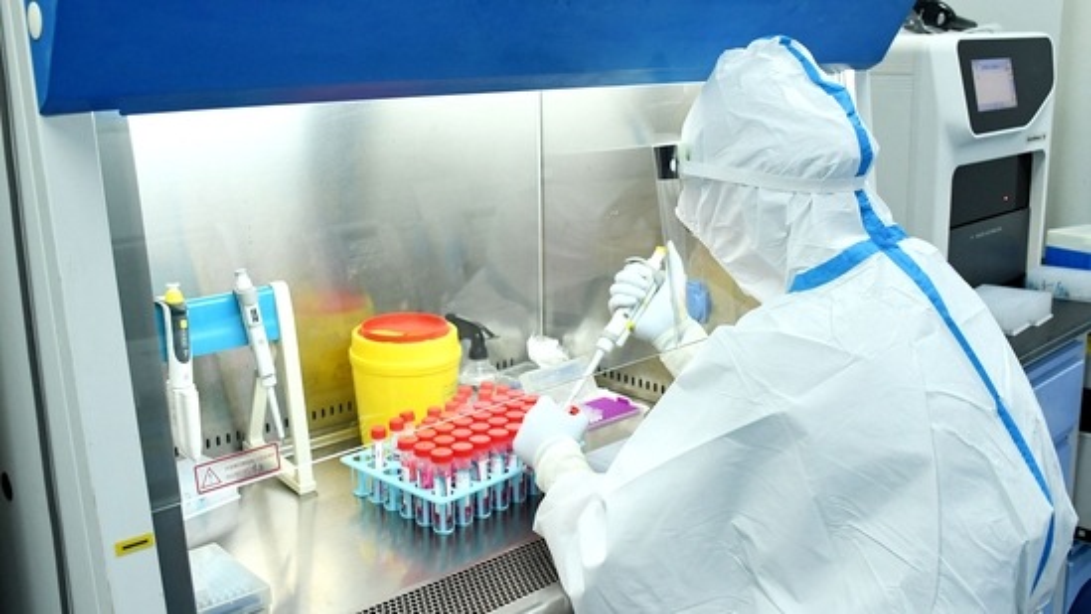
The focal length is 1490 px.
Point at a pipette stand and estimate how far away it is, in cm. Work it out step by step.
Position in the image: (289, 374)
Endpoints: (229, 293), (312, 491)
Size in the image = sqrt((312 - 229)^2 + (491 - 293)^2) = 215 px
Actual size ≈ 29.0 cm
Depth = focal length * actual size / size in the image = 1490 * 29.0 / 215 = 201.0 cm
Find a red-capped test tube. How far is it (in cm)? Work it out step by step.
Position in the image: (378, 465)
Endpoints: (376, 503), (378, 426)
Size in the image = sqrt((378 - 376)^2 + (503 - 426)^2) = 77 px
Actual size ≈ 10.5 cm
Depth = focal length * actual size / size in the image = 1490 * 10.5 / 77 = 203.2 cm
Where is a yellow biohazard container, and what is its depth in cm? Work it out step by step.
Position in the image: (402, 366)
Endpoints: (356, 412), (446, 320)
Size in the image = sqrt((446 - 356)^2 + (412 - 320)^2) = 129 px
Actual size ≈ 18.1 cm
Depth = focal length * actual size / size in the image = 1490 * 18.1 / 129 = 209.1 cm
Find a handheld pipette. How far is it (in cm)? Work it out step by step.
Position in the image: (181, 374)
Endpoints: (171, 285), (189, 458)
Size in the image = sqrt((189 - 171)^2 + (458 - 285)^2) = 174 px
Actual size ≈ 20.9 cm
Depth = focal length * actual size / size in the image = 1490 * 20.9 / 174 = 179.0 cm
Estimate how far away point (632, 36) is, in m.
1.810
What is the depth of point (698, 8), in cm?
183.0
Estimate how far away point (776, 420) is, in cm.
171.8
